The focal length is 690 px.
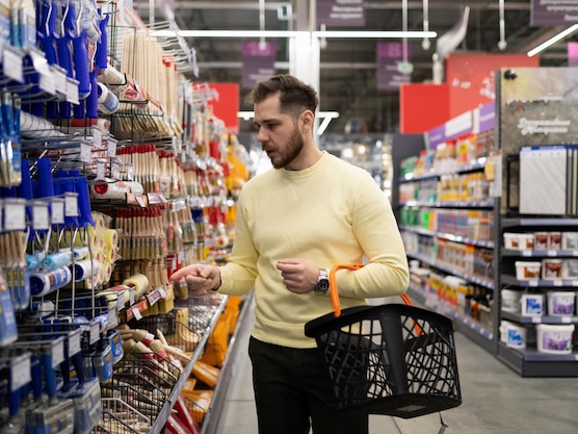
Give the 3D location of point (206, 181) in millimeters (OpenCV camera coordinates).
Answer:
(-668, -286, 5580)

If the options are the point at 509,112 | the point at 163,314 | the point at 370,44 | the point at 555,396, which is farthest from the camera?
the point at 370,44

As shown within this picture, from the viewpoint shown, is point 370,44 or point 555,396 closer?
point 555,396

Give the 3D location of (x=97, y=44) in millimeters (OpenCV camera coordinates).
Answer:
(-653, -588, 2350)

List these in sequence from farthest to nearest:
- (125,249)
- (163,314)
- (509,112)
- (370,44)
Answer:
(370,44), (509,112), (163,314), (125,249)

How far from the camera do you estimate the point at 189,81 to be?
14.9 feet

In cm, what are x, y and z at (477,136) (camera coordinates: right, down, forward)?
(213, -91, 782)

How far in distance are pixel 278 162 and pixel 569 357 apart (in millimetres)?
4578

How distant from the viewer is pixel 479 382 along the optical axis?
5782mm

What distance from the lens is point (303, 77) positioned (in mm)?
9047

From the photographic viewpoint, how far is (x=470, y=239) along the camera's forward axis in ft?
25.5

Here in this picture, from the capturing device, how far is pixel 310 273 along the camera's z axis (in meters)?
2.05

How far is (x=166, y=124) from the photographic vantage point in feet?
11.0

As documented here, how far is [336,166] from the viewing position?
7.55 feet

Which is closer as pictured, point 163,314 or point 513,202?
point 163,314

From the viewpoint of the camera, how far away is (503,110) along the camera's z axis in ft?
21.1

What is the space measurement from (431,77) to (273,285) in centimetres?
2451

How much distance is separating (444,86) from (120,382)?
14.2m

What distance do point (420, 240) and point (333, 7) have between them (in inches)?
173

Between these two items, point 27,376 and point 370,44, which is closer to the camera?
point 27,376

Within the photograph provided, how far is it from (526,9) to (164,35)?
48.3ft

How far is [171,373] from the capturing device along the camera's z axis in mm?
3225

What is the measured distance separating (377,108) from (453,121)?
22070mm
